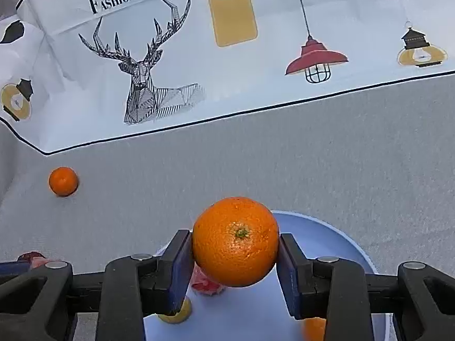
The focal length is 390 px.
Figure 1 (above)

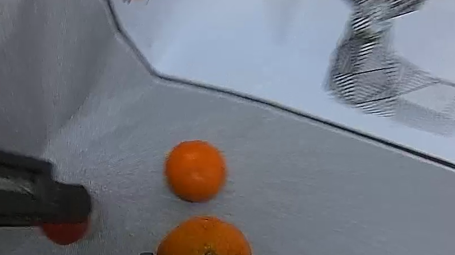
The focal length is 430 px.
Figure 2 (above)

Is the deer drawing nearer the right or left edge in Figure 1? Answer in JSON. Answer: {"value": "left"}
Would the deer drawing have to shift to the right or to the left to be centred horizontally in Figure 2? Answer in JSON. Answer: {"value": "left"}
